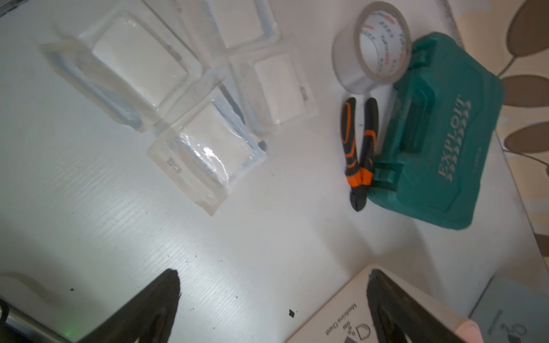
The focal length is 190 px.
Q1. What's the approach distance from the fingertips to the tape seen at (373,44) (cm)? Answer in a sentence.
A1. Counting only the direction the gripper points, the tape seen at (373,44) is ahead of the jaw tips by 27.9 cm.

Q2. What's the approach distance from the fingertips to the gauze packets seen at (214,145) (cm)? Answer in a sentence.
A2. Counting only the direction the gripper points, the gauze packets seen at (214,145) is ahead of the jaw tips by 15.8 cm.

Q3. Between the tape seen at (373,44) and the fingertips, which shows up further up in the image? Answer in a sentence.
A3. In the image, the tape seen at (373,44) appears further up.

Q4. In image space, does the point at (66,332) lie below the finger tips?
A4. Yes.

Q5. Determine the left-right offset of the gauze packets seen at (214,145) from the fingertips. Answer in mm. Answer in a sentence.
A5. Centering the tool tip on the gauze packets seen at (214,145) calls for a sideways translation of 73 mm to the left.

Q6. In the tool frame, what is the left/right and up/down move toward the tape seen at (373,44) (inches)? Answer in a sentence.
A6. To center the tape seen at (373,44) on the tool axis, the gripper moves 6.0 in to the right and 4.6 in up.

